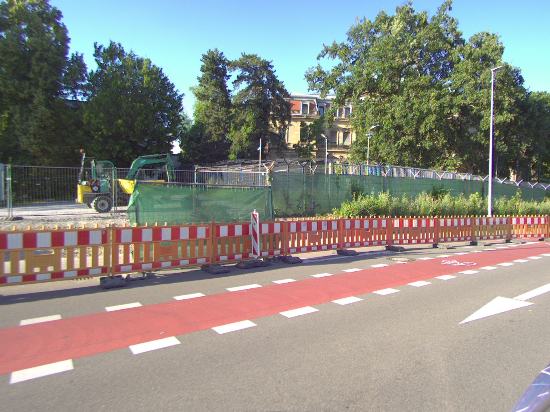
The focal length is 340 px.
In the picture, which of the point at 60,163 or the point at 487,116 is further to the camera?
the point at 487,116

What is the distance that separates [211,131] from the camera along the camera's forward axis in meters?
47.7

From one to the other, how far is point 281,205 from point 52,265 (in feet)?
31.3

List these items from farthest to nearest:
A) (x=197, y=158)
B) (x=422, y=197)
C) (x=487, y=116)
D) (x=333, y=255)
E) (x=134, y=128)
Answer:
1. (x=197, y=158)
2. (x=487, y=116)
3. (x=134, y=128)
4. (x=422, y=197)
5. (x=333, y=255)

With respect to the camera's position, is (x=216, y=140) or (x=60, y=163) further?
(x=216, y=140)

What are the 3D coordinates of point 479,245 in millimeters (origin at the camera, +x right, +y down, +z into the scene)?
(7463, 1394, 12404)

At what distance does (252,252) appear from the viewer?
8597 mm

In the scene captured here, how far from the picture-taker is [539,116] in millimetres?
34127

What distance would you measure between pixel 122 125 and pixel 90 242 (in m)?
22.9

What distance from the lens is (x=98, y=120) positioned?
25924 mm

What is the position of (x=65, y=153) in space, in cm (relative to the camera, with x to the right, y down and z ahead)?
(-1795, -433, 2942)

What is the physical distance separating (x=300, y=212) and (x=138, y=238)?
9708 mm

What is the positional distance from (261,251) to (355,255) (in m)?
2.86

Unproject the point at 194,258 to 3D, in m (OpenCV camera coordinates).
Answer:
(-1.80, 1.13, 7.71)

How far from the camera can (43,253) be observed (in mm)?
8442

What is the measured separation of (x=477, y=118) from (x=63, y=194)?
3927 centimetres

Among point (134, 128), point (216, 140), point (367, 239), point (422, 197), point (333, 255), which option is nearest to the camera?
point (333, 255)

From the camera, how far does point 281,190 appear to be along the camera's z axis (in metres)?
15.4

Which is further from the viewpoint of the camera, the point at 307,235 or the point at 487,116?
the point at 487,116

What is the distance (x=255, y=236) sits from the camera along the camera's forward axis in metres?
8.52

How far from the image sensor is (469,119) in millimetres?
35371

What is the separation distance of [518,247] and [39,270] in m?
14.3

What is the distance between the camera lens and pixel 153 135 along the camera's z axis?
2801 cm
